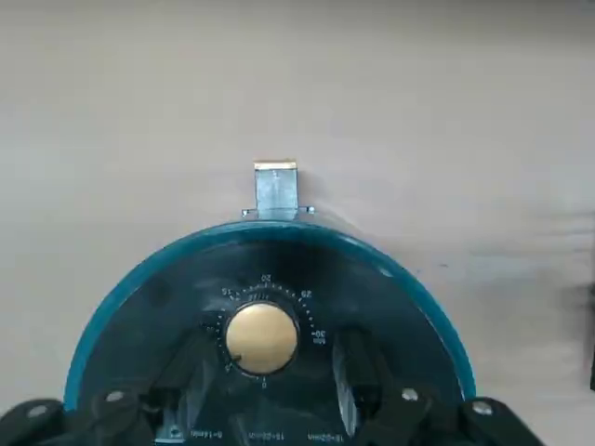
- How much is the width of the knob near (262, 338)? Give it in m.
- 0.031 meters
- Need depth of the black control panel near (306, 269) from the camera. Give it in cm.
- 17.3 centimeters
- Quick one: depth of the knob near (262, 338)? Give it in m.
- 0.155 meters
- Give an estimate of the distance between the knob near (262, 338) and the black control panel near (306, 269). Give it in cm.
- 3.8 centimeters
